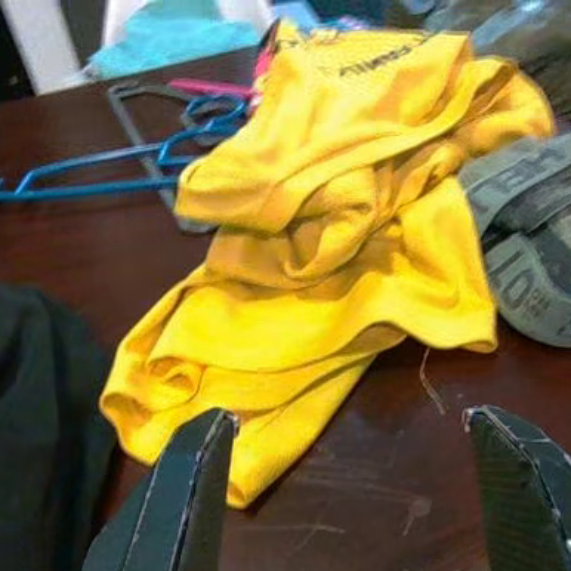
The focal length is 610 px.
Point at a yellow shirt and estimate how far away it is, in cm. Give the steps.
Pixel: (345, 244)
Edges: (177, 208), (493, 323)
Size in pixels = √((493 − 177)² + (323 − 208)²) = 336 px
Real size ≈ 18.8 cm
Distance = focal length × real size ÷ size in pixels = 610 × 18.8 ÷ 336 = 34.1 cm
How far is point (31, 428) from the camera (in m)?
0.267
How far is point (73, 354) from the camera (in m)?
0.326
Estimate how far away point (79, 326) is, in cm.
35.1
